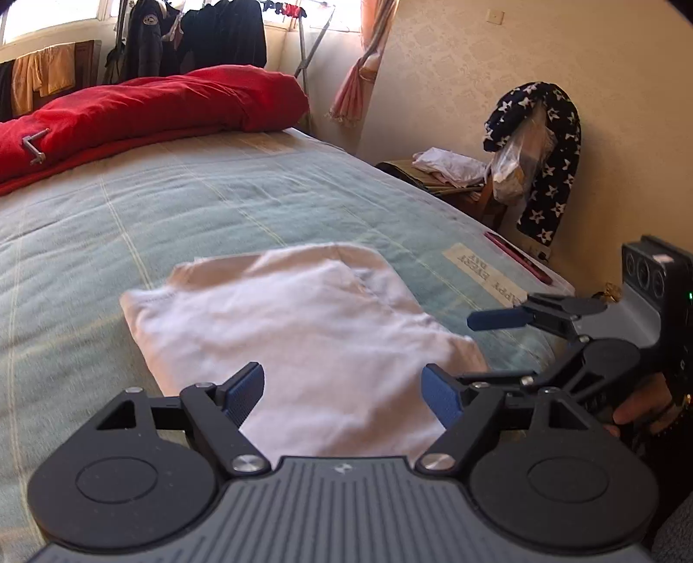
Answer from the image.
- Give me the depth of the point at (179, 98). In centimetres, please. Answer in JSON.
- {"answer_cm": 59.1}
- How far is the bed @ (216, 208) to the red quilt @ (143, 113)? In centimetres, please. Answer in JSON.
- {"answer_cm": 42.2}
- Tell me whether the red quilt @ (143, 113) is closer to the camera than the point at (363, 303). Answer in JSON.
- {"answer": false}
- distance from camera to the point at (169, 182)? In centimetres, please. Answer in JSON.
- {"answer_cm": 45.5}
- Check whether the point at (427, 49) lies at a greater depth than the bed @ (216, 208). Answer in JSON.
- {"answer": true}
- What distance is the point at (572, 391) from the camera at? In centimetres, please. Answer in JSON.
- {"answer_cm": 13.1}
